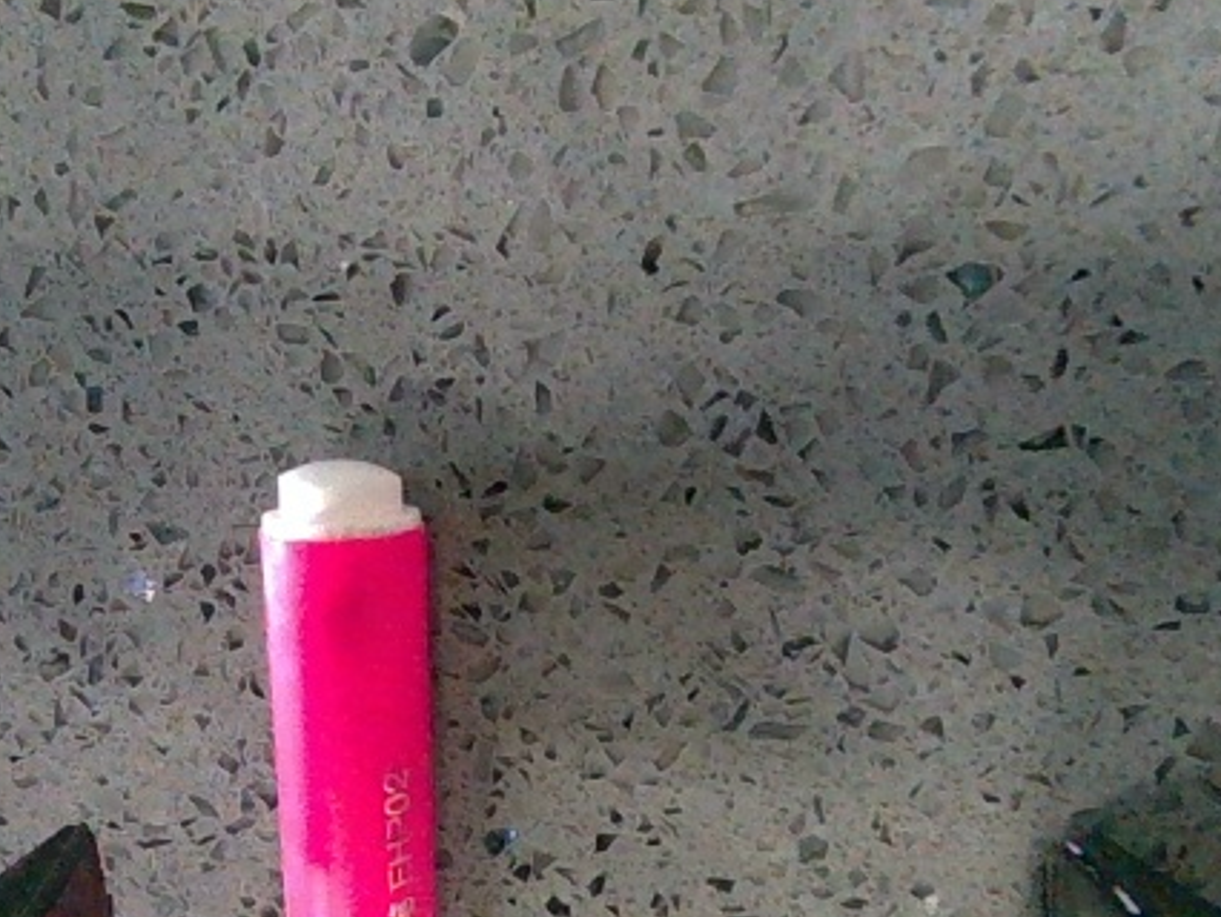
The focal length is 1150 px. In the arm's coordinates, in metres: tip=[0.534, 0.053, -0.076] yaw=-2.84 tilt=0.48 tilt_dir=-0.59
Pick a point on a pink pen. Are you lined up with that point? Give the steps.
Pink pen: at (339, 540)
Spot straight below the gripper: (583, 812)
Offset right in the image ≈ -0.020 m
Offset up in the image ≈ 0.028 m
Image right, in the arm's axes = (cos(yaw), sin(yaw)) = (cos(-2.84), sin(-2.84)) = (-0.955, -0.297)
Image up, in the arm's axes = (-sin(yaw), cos(yaw)) = (0.297, -0.955)
Move = offset right × image right + offset up × image up = -0.020 × (-0.955, -0.297) + 0.028 × (0.297, -0.955) = (0.027, -0.021) m
New position = tip + move = (0.534, 0.053) + (0.027, -0.021) = (0.561, 0.032) m
Distance to move = √(0.027² + (-0.021)²) = 0.034 m
Lined up (within 0.02 m)? 0.034 ≥ 0.02, so no
